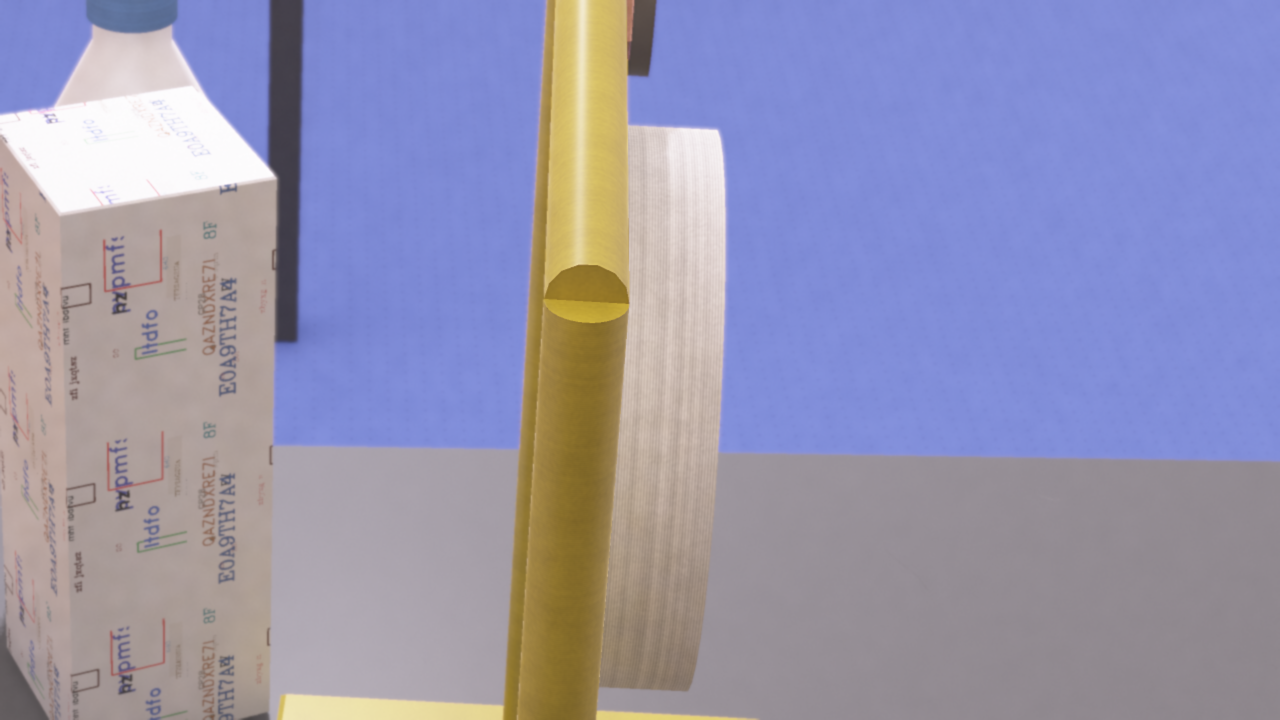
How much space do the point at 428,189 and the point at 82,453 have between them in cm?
248.9

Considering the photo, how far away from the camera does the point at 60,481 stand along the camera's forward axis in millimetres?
953

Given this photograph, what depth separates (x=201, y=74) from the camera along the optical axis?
363.3 cm

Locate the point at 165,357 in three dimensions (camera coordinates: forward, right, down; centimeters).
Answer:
(94.2, -14.4, -0.1)

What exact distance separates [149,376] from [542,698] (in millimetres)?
455

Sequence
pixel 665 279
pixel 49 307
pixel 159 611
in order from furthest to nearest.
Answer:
pixel 159 611, pixel 49 307, pixel 665 279

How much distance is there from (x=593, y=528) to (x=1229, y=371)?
2775 millimetres

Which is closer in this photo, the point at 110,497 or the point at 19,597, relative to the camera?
the point at 110,497

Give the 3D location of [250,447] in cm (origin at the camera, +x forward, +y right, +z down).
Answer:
(97.4, -12.2, 2.7)

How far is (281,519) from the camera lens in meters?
1.131

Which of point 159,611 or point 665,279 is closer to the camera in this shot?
point 665,279

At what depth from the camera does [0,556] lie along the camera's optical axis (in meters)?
1.098

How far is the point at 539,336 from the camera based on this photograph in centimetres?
93.1

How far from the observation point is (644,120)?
361.2 cm

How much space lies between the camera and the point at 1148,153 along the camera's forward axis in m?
3.632

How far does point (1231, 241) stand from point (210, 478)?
8.561 ft

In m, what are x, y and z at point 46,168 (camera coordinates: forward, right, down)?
(0.924, -0.177, -0.057)

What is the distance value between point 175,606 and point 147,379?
0.087 metres

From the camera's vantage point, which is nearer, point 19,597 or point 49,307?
point 49,307

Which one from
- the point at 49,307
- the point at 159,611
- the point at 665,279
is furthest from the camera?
the point at 159,611

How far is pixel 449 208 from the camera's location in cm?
338.8

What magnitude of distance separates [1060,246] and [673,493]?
2.932m

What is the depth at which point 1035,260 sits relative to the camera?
3.380 metres
